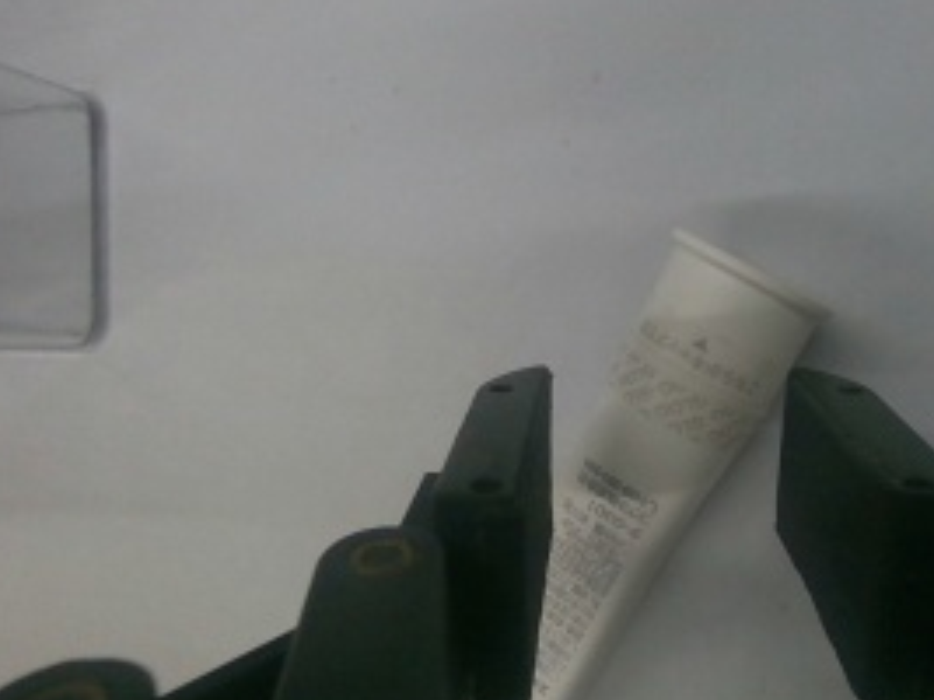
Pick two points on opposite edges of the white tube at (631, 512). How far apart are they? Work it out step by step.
Real span: about 2.0 cm
Opposite edges: (562, 471), (676, 539)
Span in pixels = sqrt((676 - 562)^2 + (539 - 471)^2) = 133 px
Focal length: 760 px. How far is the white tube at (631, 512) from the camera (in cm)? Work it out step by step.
Distance = focal length * real span / span in pixels = 760 * 2.0 / 133 = 11.4 cm
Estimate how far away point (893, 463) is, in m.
0.07
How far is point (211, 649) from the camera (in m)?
0.17
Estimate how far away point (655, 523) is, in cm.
11.3
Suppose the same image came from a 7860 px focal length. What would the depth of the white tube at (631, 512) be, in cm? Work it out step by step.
Distance = focal length * real span / span in pixels = 7860 * 2.0 / 133 = 118.2 cm
